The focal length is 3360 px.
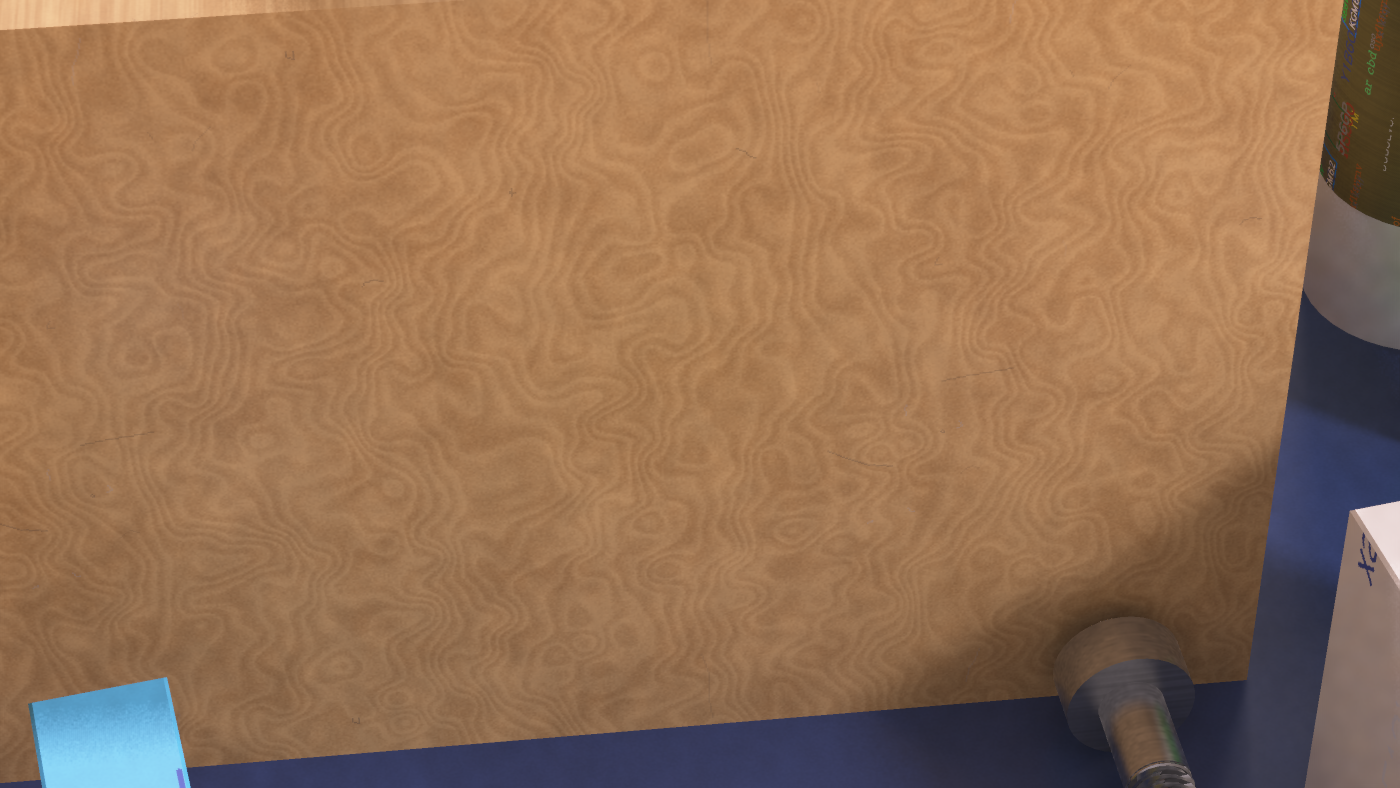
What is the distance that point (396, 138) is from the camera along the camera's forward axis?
677mm

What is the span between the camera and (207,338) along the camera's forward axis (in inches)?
27.73

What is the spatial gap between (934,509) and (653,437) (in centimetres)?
6.9

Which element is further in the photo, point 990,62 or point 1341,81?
point 1341,81

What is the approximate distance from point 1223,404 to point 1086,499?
0.039 metres

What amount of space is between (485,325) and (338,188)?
1.88 inches

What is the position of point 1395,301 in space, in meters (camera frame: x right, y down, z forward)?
(0.185, -0.025, 0.892)

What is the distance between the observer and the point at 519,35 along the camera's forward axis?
2.179 ft

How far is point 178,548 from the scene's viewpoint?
0.741 meters

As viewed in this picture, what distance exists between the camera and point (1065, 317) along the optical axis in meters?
0.727

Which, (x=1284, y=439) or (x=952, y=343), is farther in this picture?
(x=1284, y=439)

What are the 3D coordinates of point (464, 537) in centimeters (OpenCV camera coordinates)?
(-5.3, 3.2, 74.9)

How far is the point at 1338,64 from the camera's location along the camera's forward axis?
0.871 metres

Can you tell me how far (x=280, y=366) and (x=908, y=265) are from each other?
13.5cm

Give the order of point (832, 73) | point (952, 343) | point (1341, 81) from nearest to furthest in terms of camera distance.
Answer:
point (832, 73), point (952, 343), point (1341, 81)

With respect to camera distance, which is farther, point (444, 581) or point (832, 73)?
point (444, 581)

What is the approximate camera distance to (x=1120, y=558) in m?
0.775

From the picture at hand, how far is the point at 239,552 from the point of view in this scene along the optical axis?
0.744 m

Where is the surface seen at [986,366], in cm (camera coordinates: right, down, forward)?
(6.3, -0.6, 73.3)

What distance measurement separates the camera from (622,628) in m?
0.772

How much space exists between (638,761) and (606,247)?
0.475 ft

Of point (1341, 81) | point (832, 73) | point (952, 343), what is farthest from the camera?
point (1341, 81)

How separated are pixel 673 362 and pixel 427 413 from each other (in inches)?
2.13
